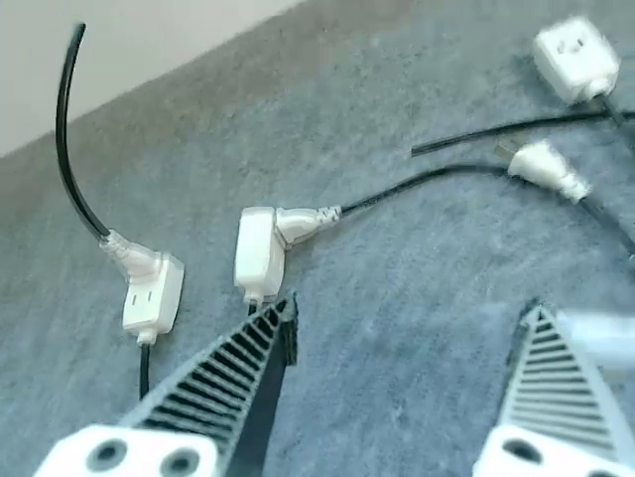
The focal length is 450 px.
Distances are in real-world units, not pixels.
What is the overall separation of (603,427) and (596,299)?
14.5 centimetres

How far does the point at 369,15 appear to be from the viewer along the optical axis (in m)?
0.314

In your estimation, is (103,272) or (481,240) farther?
(103,272)

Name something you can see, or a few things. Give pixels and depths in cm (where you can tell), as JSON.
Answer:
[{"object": "corded socket", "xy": [153, 292]}, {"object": "loose plug", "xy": [541, 164], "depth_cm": 22.1}]

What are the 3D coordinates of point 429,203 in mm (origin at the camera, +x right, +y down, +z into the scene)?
(62, -21, 244)

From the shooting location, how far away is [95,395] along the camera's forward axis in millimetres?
280

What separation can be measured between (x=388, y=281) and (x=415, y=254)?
2.0 cm

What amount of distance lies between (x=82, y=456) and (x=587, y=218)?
0.729 ft

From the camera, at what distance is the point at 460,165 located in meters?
0.244

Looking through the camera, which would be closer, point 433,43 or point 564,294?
point 564,294

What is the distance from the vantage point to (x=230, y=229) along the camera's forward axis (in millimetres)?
289

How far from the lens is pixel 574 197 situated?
214mm

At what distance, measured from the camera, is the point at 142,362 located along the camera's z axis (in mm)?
269

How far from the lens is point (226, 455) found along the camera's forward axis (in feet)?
0.261

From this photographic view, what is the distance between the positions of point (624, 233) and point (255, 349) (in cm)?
18.3

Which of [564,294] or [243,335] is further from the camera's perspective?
[564,294]

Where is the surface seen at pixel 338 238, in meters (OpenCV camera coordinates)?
(0.014, -0.001, 0.257)

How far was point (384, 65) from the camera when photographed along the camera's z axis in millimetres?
293
